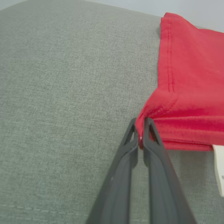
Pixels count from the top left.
Checking: how far is pixel (54, 195) from my camera right now (millimetres)?
~117 mm.
Estimate how far from the lens pixel (8, 38) is. [millimetres]
~215 mm.
is pixel (133, 78) behind pixel (10, 155) depth-wise
Yes or no?
Yes.
At what distance from the camera does pixel (76, 53) appear (millimetres)?
~193 mm.
How far away from the viewer does pixel (190, 55) sit (millimetres)?
~191 mm.
